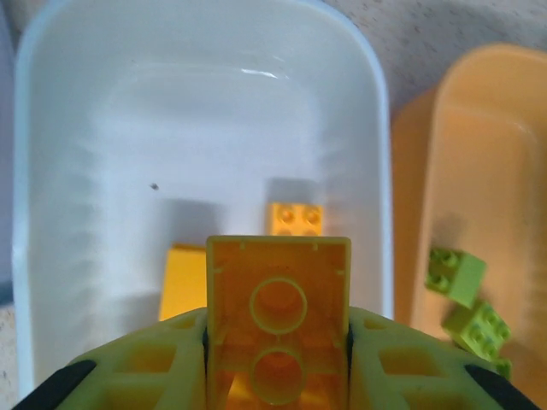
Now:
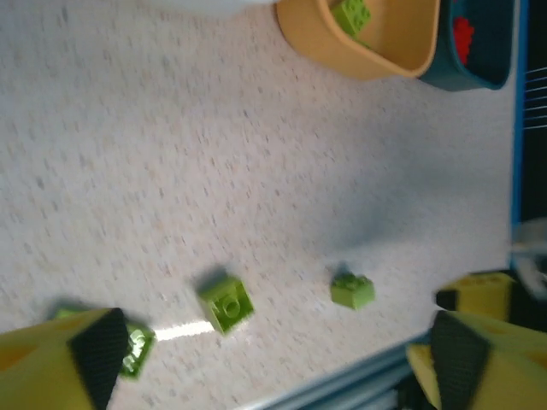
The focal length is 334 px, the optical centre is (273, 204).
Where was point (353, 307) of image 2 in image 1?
out of view
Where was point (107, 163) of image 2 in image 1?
out of view
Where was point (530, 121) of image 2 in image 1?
out of view
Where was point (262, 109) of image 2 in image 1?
out of view
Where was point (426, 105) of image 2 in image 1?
out of view
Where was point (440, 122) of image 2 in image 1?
out of view
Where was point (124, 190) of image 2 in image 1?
out of view
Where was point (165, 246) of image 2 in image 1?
out of view
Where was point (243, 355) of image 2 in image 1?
out of view
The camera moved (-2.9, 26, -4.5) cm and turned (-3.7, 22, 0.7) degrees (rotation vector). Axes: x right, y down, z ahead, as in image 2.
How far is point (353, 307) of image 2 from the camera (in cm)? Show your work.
Same point in image 1: out of view, so can't triangulate
Depth ≈ 32.4 cm
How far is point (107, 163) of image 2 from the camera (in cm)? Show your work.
Same point in image 1: out of view, so can't triangulate
Depth ≈ 21.9 cm
